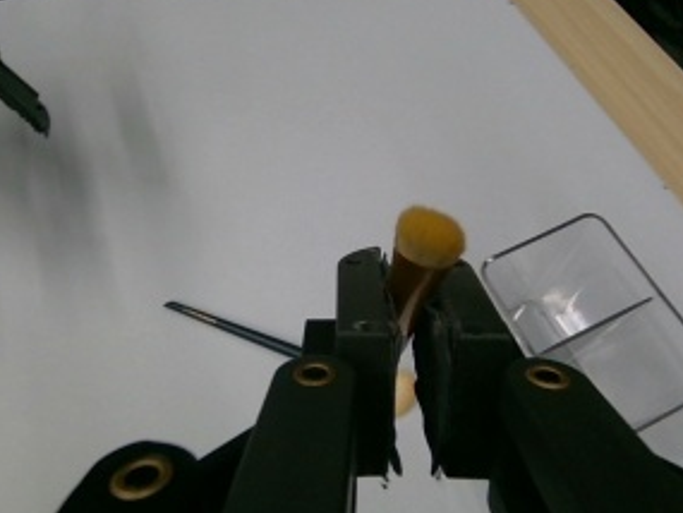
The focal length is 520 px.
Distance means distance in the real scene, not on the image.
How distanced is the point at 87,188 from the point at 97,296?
0.086 m

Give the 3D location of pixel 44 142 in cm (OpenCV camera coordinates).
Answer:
(-22.4, -8.6, 39.2)

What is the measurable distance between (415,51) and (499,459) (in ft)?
1.275

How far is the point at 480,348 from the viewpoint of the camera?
0.244 feet

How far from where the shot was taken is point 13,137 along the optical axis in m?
0.395

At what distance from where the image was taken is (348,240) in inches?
13.43

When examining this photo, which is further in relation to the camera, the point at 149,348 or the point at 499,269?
the point at 149,348

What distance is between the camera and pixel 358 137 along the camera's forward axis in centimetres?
37.7

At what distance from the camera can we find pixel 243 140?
383 mm

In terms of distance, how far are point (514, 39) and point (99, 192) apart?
336 mm

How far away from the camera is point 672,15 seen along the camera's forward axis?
4.614 feet

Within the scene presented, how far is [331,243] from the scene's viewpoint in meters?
0.341

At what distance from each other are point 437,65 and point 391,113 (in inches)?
2.34

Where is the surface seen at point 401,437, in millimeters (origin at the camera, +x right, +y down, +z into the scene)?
(33, 100, 287)

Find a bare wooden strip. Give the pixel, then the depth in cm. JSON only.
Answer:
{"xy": [679, 133], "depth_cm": 39.4}

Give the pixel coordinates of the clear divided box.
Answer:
(617, 324)

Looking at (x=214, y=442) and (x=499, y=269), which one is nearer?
(x=499, y=269)

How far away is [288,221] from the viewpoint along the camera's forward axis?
0.350 meters

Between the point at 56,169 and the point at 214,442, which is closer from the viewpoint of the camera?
the point at 214,442
